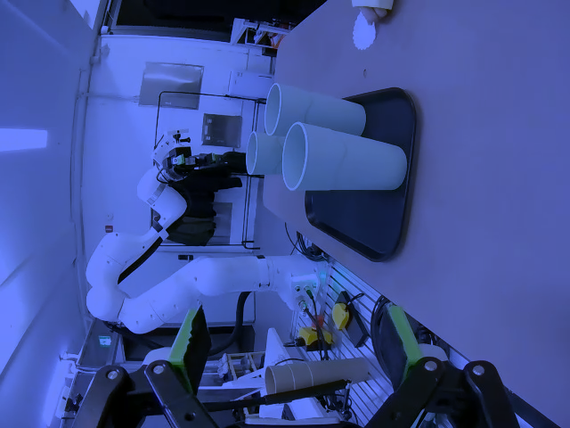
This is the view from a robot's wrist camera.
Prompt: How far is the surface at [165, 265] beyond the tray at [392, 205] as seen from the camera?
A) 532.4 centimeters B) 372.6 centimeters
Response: B

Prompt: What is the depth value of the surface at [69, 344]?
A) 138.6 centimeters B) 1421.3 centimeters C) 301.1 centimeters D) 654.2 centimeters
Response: C

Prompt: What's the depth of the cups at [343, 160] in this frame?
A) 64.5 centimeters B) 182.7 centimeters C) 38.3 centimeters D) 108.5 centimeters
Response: C

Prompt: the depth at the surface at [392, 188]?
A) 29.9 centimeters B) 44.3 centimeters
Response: B

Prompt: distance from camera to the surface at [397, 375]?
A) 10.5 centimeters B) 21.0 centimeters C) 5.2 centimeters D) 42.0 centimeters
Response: A

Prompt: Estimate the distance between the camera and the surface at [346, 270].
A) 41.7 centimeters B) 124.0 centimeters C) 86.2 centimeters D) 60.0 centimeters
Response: C

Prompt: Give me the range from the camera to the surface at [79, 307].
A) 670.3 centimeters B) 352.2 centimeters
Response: B

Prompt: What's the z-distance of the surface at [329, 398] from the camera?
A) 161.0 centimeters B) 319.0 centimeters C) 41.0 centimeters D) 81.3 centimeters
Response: D

